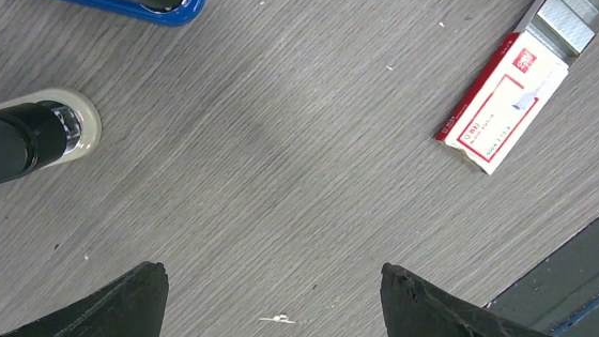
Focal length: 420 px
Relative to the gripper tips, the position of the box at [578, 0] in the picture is higher.
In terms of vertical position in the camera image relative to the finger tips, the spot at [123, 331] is further down.
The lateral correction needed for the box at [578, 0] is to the right.
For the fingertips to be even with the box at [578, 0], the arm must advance 0.151 m.
